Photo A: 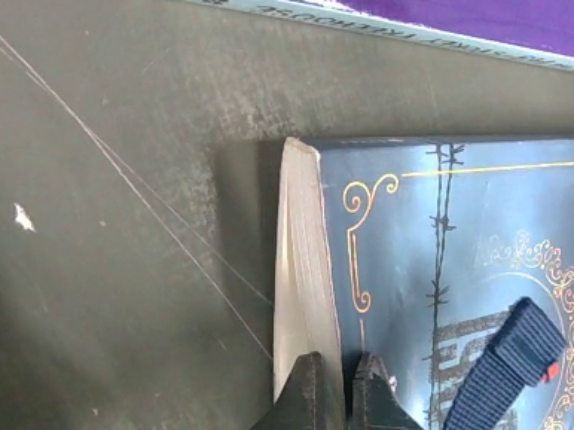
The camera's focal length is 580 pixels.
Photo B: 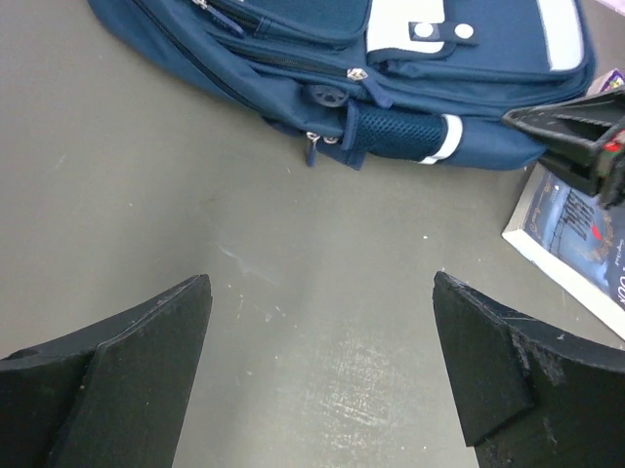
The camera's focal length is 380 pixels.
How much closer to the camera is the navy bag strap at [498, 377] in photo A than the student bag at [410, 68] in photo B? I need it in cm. 12.7 cm
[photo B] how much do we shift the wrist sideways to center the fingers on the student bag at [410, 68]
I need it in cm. right by 7.2 cm
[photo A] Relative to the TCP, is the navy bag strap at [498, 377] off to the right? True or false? true
